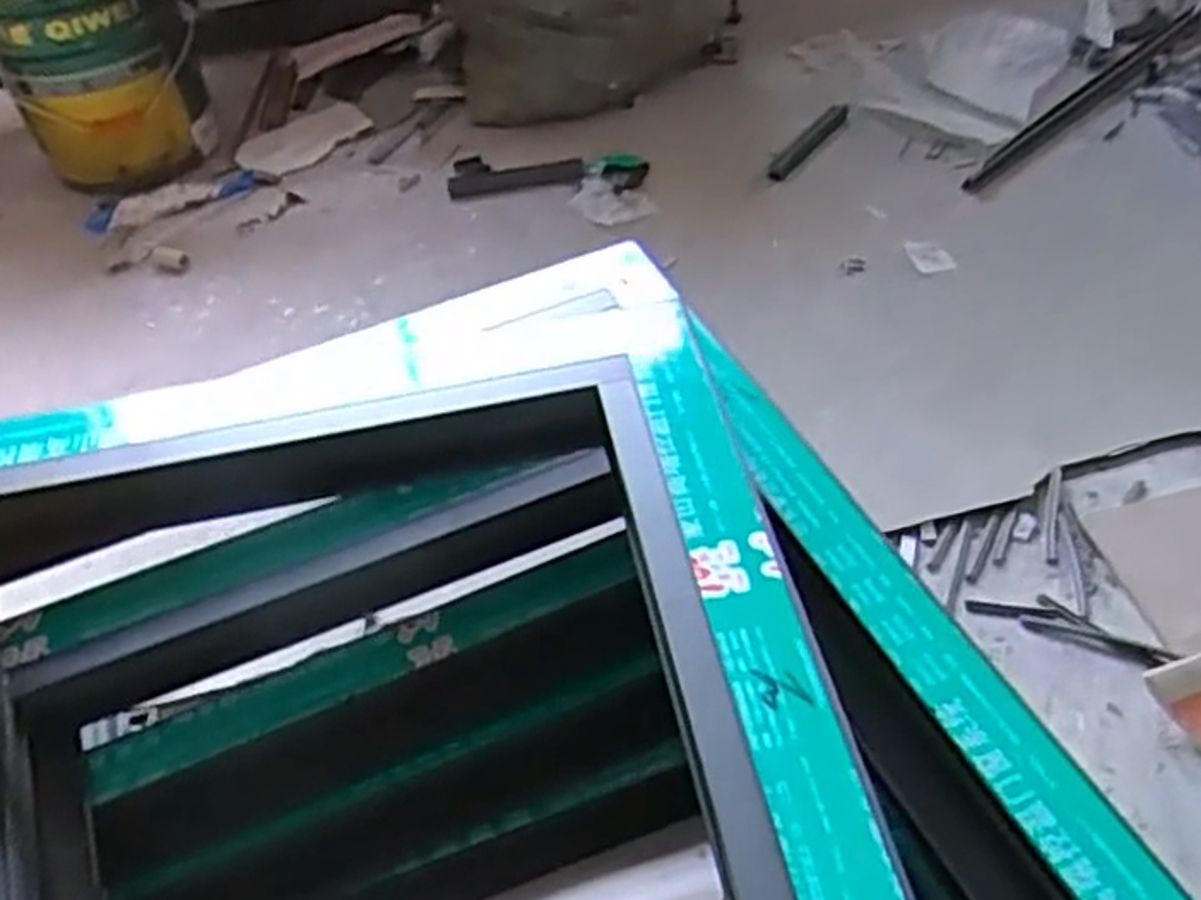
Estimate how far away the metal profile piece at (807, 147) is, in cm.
162.0
